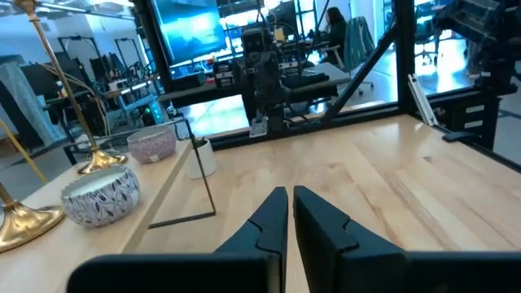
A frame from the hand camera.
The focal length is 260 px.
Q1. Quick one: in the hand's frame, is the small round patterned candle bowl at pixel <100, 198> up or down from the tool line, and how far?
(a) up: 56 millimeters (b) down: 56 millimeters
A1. b

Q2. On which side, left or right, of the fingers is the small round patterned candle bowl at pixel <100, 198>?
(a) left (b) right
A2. a

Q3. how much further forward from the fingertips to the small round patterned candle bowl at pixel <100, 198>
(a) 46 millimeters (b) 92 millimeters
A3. b

